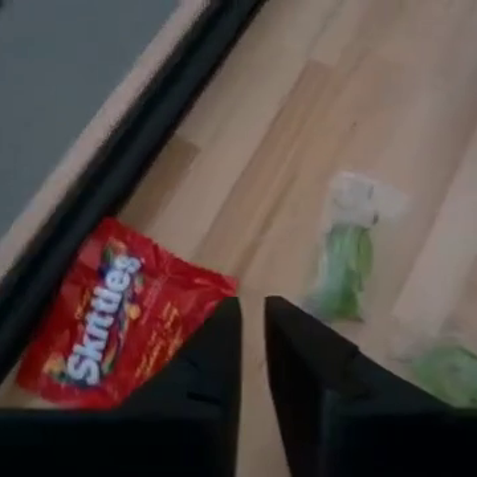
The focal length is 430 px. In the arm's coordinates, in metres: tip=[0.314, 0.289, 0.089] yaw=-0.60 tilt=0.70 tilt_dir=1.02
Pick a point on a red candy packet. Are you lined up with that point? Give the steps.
Red candy packet: at (138, 297)
Going straight down, the gripper lands at: (238, 350)
Gap right in the picture ≈ -0.044 m
Gap up in the picture ≈ 0.021 m
Picture right, in the arm's axes = (cos(yaw), sin(yaw)) = (cos(-0.60), sin(-0.60)) = (0.825, -0.565)
Picture up, in the arm's axes = (-sin(yaw), cos(yaw)) = (0.565, 0.825)
Move = gap right × picture right + gap up × picture up = -0.044 × (0.825, -0.565) + 0.021 × (0.565, 0.825) = (-0.024, 0.042) m
Target = tip + move = (0.314, 0.289) + (-0.024, 0.042) = (0.290, 0.331) m
Distance to move = √((-0.024)² + 0.042²) = 0.048 m
Lined up (within 0.02 m)? 0.048 ≥ 0.02, so no
